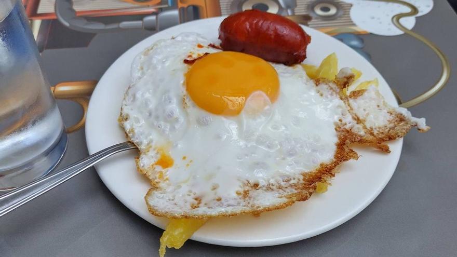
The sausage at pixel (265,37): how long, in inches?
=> 2
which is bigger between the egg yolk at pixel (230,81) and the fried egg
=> fried egg
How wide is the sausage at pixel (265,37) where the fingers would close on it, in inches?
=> 1
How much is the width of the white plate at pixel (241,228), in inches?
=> 6
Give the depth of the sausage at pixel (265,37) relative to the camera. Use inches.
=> 16
